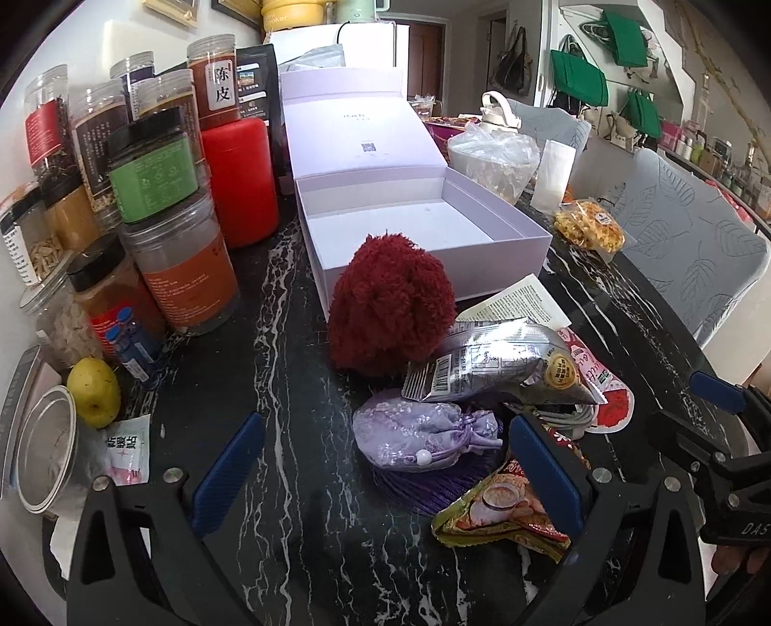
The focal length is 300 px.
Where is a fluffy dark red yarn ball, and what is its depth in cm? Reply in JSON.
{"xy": [392, 311], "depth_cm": 13.3}
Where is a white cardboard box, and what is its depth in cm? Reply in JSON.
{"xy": [370, 170], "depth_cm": 36.1}
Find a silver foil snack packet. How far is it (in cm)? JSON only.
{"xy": [520, 359], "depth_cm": 14.8}
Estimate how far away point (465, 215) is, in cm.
38.3
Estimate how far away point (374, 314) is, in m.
0.141
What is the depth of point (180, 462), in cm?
15.0
